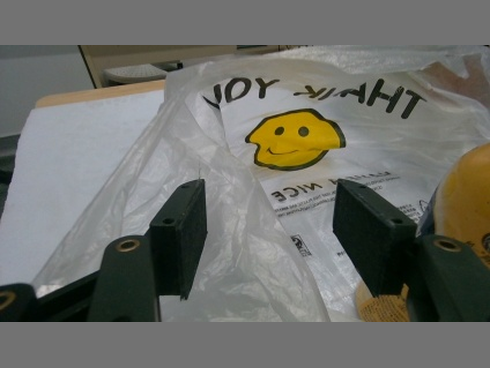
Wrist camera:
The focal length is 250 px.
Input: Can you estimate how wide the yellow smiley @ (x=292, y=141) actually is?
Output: Around 2.5 in, I'd say.
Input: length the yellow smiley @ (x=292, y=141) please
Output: I'd say 3.7 in.
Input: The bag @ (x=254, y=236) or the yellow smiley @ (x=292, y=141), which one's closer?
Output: Looks like the bag.
